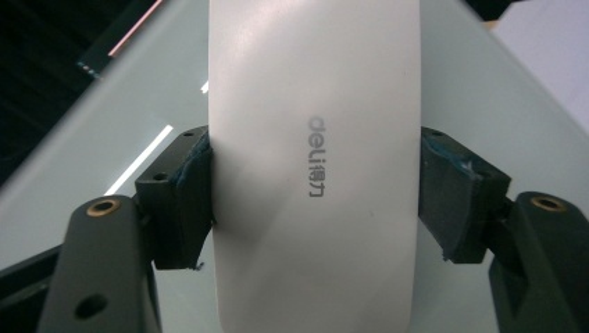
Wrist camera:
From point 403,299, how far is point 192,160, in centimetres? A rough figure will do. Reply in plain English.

Point 403,299 and point 192,160 sit about 8 cm from each other.

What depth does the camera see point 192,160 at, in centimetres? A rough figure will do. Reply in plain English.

The estimated depth of point 192,160 from the camera is 9 cm.

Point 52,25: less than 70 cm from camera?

No

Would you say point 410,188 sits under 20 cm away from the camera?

Yes

